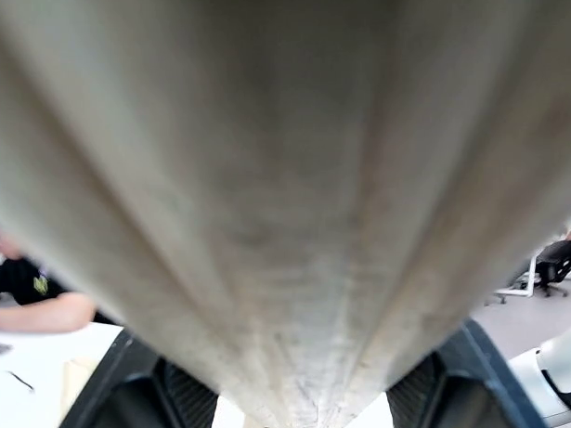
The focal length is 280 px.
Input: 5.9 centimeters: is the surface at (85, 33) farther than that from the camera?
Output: No.
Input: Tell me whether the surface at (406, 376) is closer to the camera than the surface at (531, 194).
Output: No.
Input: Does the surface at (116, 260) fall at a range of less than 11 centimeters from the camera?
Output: Yes.
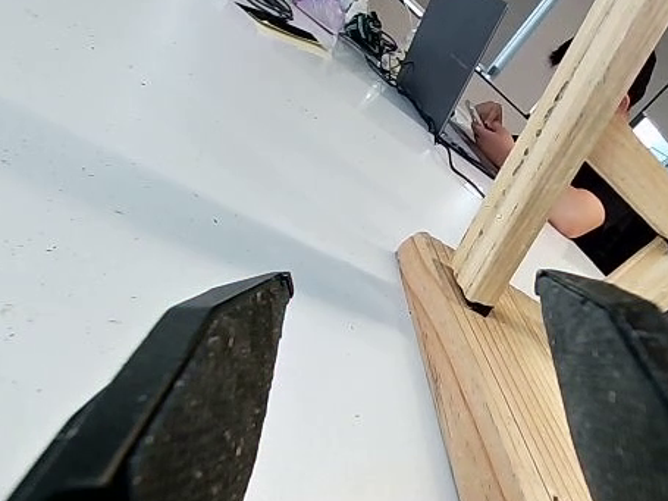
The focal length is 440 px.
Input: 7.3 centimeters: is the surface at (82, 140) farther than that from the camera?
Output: Yes.
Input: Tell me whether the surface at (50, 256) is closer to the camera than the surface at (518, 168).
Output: Yes.
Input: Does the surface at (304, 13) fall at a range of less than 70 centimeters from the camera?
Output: No.
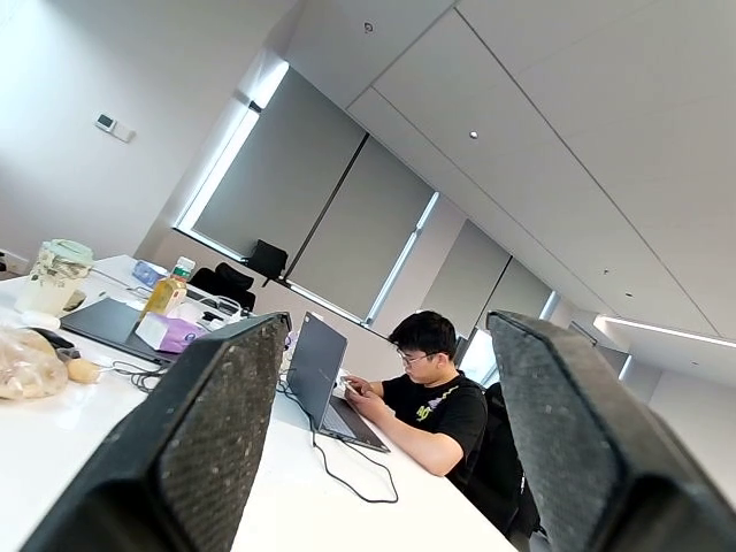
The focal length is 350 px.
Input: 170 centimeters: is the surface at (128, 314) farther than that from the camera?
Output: No.
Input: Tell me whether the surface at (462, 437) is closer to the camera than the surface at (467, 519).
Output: No.
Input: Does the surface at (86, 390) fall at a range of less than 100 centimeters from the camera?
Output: Yes.
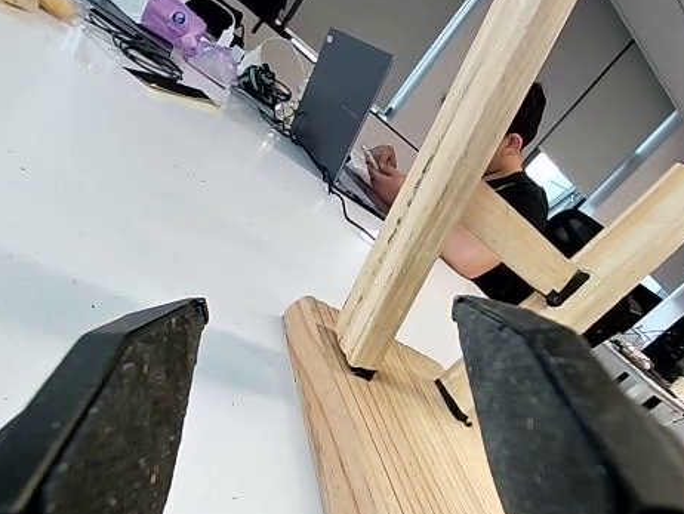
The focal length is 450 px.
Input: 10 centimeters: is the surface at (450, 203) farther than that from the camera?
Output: Yes.
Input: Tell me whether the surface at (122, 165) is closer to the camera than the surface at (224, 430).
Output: No.
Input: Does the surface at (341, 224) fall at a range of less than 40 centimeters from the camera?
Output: No.
